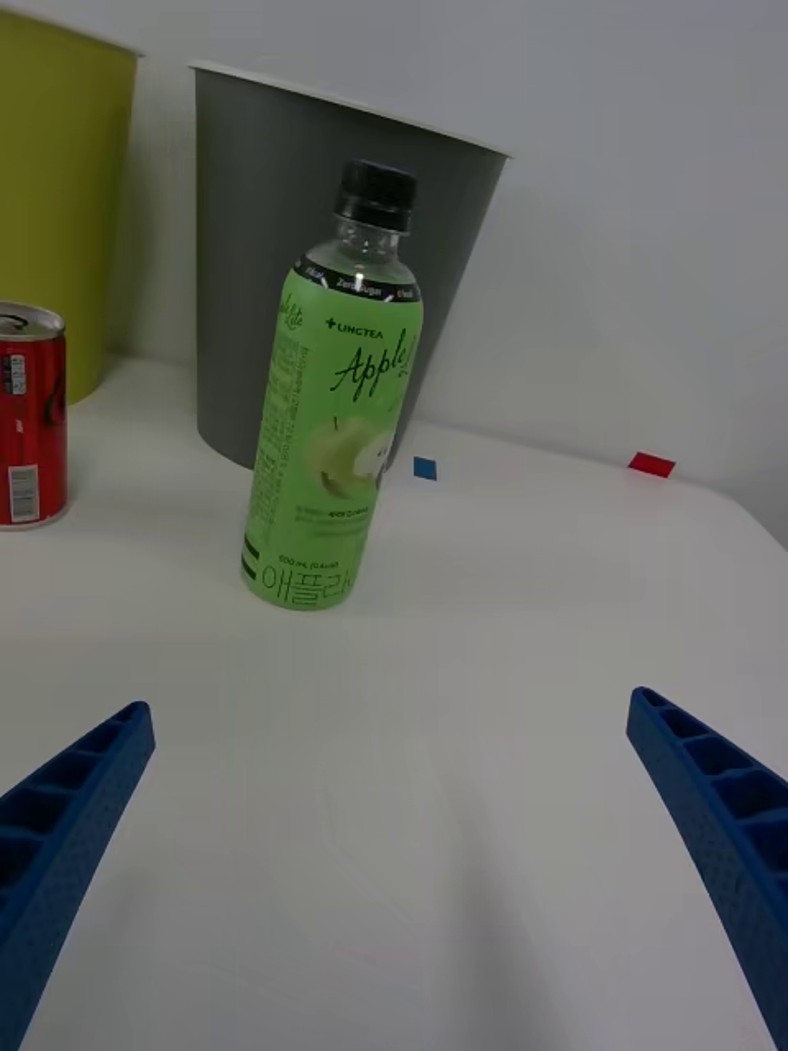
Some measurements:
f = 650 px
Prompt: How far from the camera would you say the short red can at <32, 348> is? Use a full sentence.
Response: Measured from the camera, the short red can at <32, 348> is 291 mm away.

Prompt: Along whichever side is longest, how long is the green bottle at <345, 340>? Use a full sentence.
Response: Taking its longest dimension, the green bottle at <345, 340> measures about 204 mm.

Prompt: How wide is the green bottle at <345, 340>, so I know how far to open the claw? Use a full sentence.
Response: Measured across, the green bottle at <345, 340> comes to 60 mm.

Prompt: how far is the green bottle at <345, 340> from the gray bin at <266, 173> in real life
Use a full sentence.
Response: The straight-line distance between the gray bin at <266, 173> and the green bottle at <345, 340> is 154 mm.

